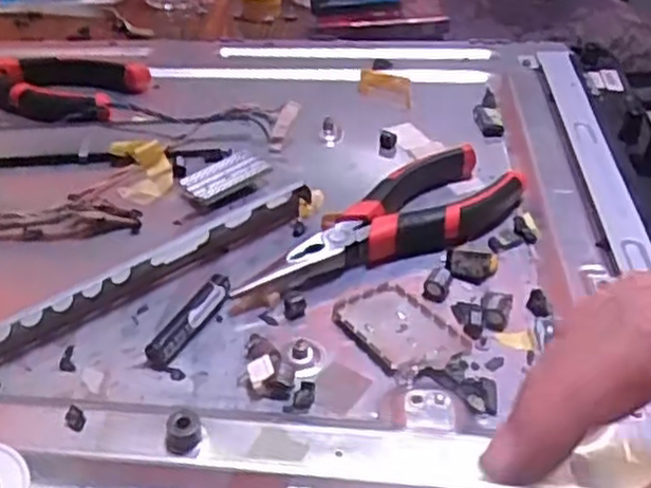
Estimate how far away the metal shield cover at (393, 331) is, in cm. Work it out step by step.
Edges: (347, 297), (443, 370)
Real size ≈ 5.0 cm
Size in pixels = √((443 - 347)² + (370 - 297)²) = 121 px
Focal length ≈ 780 px
Distance = focal length × real size / size in pixels = 780 × 5.0 / 121 = 32.2 cm
